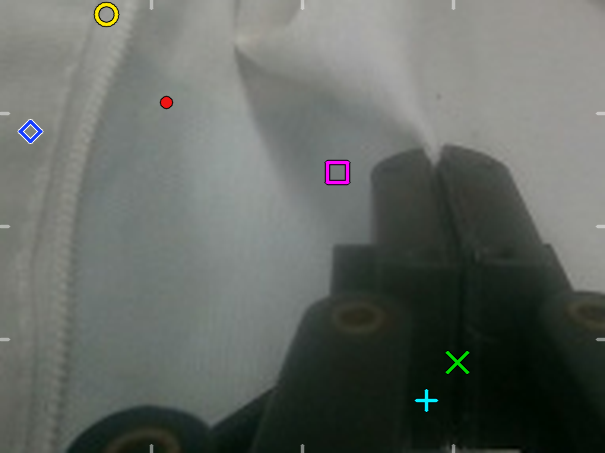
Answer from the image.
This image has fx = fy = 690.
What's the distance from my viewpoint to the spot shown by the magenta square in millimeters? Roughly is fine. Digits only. 129
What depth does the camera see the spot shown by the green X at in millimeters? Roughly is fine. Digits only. 79
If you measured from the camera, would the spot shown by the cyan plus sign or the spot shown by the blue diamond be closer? spot shown by the cyan plus sign
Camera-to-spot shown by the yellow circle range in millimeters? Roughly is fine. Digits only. 128
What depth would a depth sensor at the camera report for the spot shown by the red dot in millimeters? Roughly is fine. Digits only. 136
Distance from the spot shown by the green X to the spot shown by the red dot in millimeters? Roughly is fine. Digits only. 82
